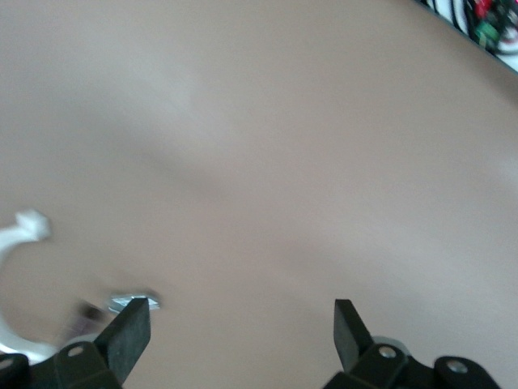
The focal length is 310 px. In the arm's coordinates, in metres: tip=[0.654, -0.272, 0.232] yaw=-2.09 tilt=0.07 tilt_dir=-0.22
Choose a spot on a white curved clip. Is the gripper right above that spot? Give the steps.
White curved clip: at (31, 227)
Spot straight below the gripper: (257, 242)
Offset right in the picture ≈ -0.285 m
Offset up in the picture ≈ 0.026 m
Picture right, in the arm's axes = (cos(yaw), sin(yaw)) = (cos(-2.09), sin(-2.09)) = (-0.496, -0.868)
Picture up, in the arm's axes = (-sin(yaw), cos(yaw)) = (0.868, -0.496)
Move = offset right × picture right + offset up × picture up = -0.285 × (-0.496, -0.868) + 0.026 × (0.868, -0.496) = (0.164, 0.234) m
New position = tip + move = (0.654, -0.272) + (0.164, 0.234) = (0.818, -0.038) m
Length of the move = √(0.164² + 0.234²) = 0.286 m
Lined up (within 0.02 m)? 0.286 ≥ 0.02, so no
